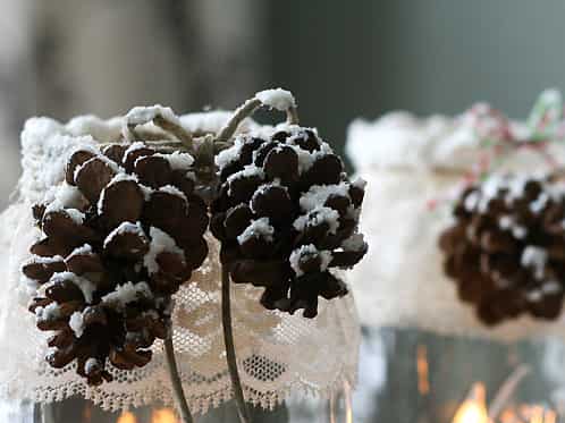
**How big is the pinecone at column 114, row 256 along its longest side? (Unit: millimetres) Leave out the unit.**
57

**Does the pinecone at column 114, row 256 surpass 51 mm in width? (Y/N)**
N

